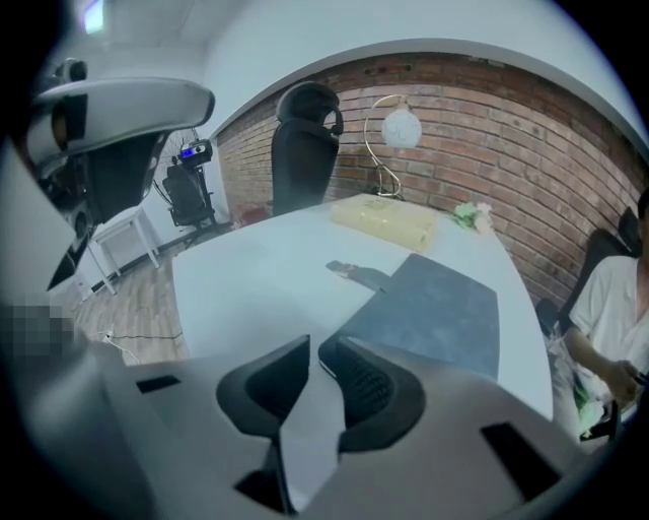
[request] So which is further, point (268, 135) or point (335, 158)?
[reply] Of the pair point (268, 135) and point (335, 158), the one farther out is point (268, 135).
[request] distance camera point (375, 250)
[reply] Point (375, 250) appears at a camera distance of 266 mm.
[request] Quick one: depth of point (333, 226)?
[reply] From the viewpoint of this photo, point (333, 226) is 350 mm away.
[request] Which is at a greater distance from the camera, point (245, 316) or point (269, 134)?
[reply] Between point (269, 134) and point (245, 316), the one that lies farther from the camera is point (269, 134).
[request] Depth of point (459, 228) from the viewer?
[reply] From the viewpoint of this photo, point (459, 228) is 401 mm away.
